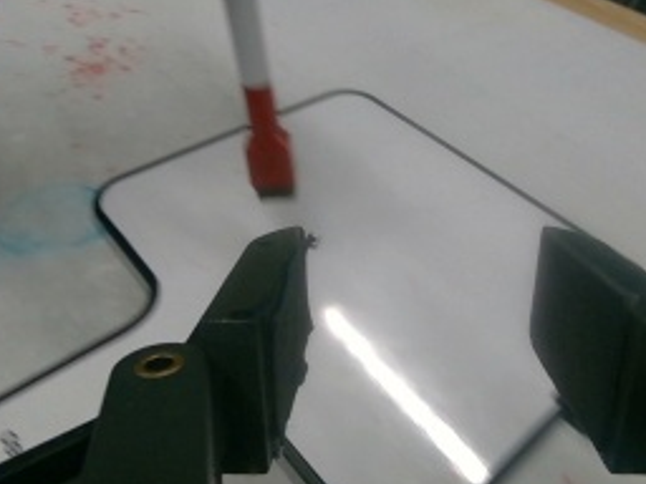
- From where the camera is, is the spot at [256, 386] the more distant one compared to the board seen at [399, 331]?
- no
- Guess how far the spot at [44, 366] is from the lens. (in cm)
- 19.5 cm.
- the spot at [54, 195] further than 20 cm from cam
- yes
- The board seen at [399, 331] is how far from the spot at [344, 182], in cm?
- approx 8.7 cm
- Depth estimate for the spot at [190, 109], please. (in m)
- About 0.308 m.
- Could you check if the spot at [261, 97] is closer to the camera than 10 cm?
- no
